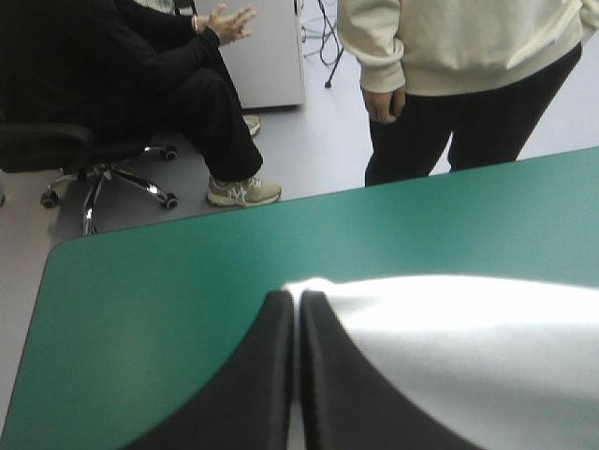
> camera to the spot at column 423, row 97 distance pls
Approx. 0.89 metres
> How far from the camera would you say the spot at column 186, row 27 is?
Approx. 1.36 metres
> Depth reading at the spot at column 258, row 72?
Approx. 1.97 metres
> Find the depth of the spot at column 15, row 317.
Approx. 1.54 metres
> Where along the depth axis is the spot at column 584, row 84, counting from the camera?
Approx. 1.91 metres
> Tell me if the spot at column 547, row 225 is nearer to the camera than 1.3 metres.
Yes
